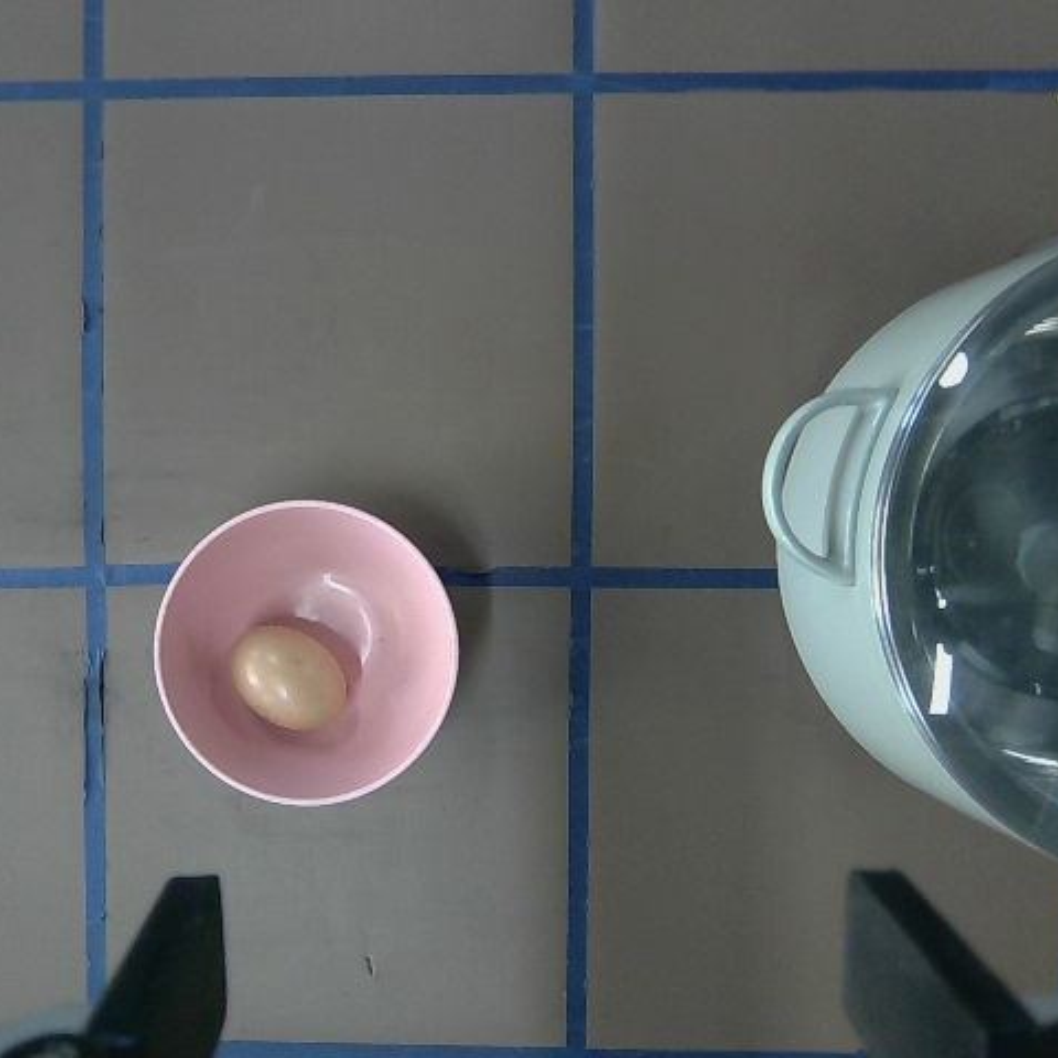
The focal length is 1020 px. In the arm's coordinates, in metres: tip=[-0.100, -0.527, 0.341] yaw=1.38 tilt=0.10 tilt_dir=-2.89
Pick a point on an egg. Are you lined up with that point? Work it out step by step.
Egg: at (292, 673)
Spot straight below the gripper: (506, 639)
Gap right in the picture: about -0.099 m
Gap up in the picture: about -0.011 m
Picture right, in the arm's axes = (cos(yaw), sin(yaw)) = (cos(1.38), sin(1.38)) = (0.190, 0.982)
Picture up, in the arm's axes = (-sin(yaw), cos(yaw)) = (-0.982, 0.190)
Move = gap right * picture right + gap up * picture up = -0.099 * (0.190, 0.982) + (-0.011) * (-0.982, 0.190) = (-0.008, -0.099) m
New position = tip + move = (-0.100, -0.527) + (-0.008, -0.099) = (-0.108, -0.626) m
Distance to move = sqrt((-0.008)^2 + (-0.099)^2) = 0.099 m
Lined up (within 0.02 m)? 0.099 >= 0.02, so no
